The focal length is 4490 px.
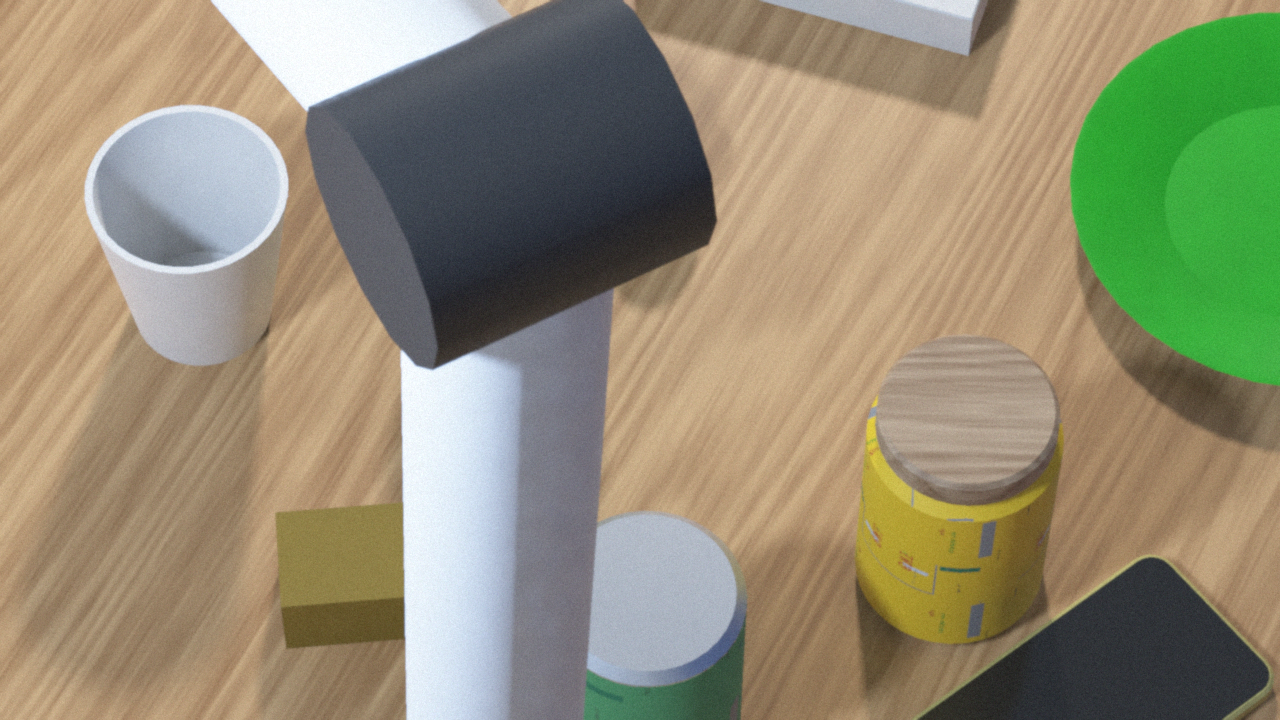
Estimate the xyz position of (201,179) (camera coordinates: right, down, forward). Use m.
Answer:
(-0.179, -0.074, 1.829)

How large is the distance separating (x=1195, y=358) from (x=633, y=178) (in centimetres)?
89.8

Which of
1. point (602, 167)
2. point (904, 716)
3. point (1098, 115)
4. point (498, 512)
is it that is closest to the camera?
point (602, 167)

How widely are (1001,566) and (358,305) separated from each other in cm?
30.6

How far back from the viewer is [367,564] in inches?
68.93

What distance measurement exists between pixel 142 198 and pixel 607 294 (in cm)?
83.8

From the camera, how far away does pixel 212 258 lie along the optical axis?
1861mm

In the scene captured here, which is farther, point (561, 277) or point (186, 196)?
point (186, 196)

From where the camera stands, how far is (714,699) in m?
1.67

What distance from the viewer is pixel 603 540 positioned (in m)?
1.67

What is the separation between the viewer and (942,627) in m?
1.75

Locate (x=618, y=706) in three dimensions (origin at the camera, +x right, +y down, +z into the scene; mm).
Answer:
(-8, 128, 1659)

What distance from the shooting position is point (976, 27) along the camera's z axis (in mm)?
1923

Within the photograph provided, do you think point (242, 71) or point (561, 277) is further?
point (242, 71)

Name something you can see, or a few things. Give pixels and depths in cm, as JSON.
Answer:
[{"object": "cup", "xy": [191, 217], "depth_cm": 184.7}, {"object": "can", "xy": [664, 622], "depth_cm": 165.2}]

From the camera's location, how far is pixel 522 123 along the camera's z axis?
0.95 metres

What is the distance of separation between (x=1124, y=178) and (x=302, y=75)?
2.994 ft

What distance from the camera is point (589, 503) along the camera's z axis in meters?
1.10
